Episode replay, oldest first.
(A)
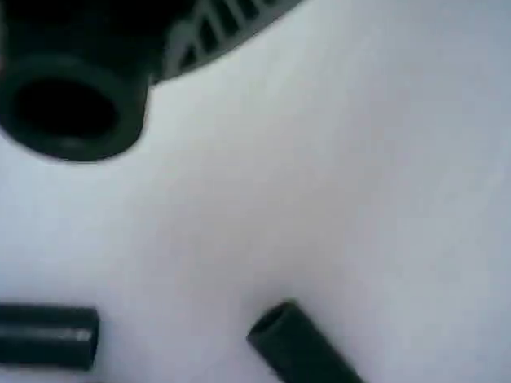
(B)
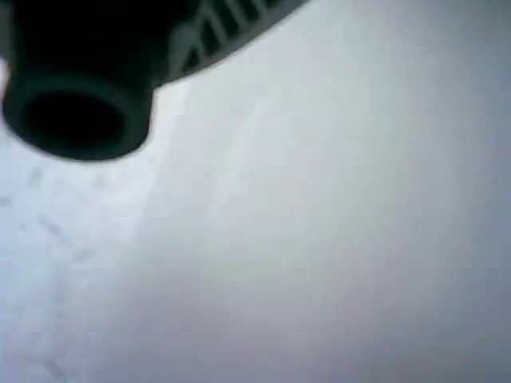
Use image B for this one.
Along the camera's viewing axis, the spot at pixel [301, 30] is 190 millimetres out.
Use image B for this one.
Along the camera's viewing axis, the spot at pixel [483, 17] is 197 millimetres out.
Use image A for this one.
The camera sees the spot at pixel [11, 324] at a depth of 204 millimetres.
